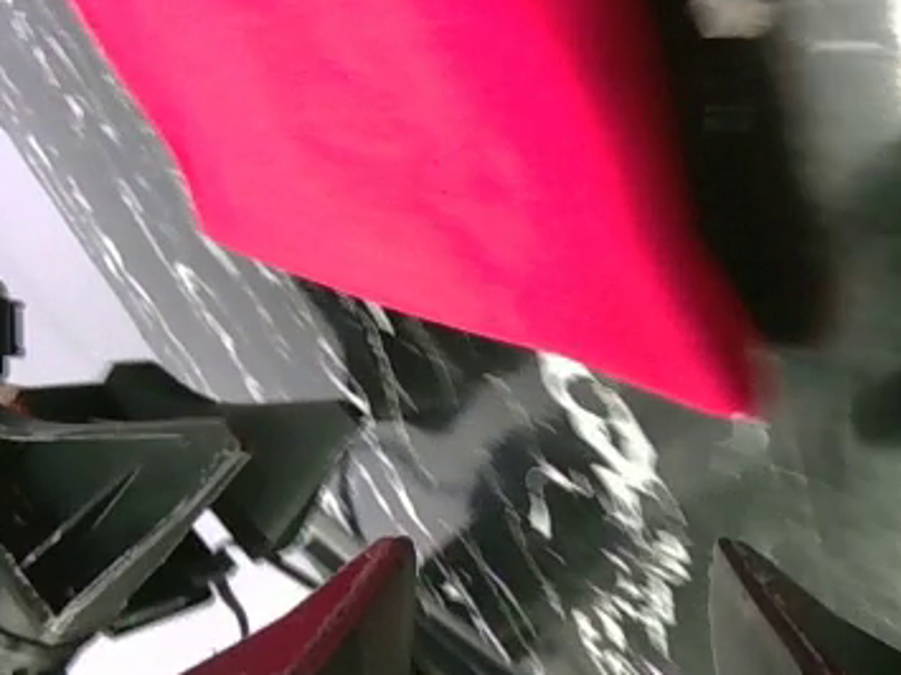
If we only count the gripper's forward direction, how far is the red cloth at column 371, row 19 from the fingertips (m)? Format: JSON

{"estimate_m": 0.053}

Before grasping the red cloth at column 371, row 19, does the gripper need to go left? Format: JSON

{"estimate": true}

